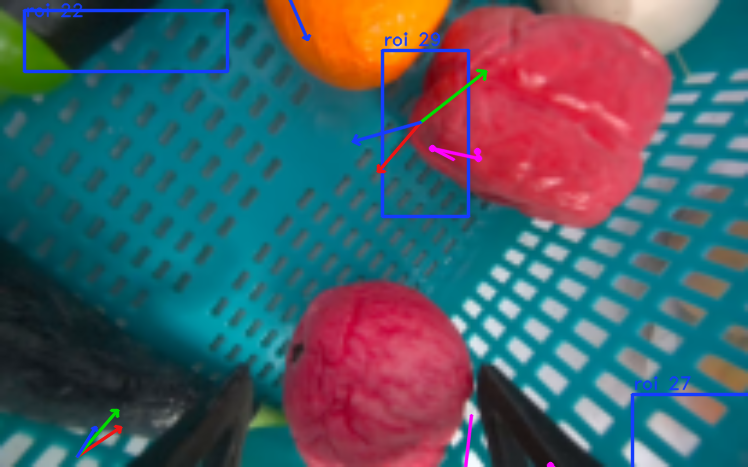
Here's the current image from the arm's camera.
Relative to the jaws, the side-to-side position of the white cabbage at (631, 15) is ten centimetres right.
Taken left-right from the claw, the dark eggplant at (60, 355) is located eleven centimetres left.
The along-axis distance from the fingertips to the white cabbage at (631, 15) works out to six centimetres.
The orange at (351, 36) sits seven centimetres from the camera.
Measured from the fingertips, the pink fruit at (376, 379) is two centimetres away.
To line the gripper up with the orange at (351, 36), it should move zero centimetres left and ten centimetres up.
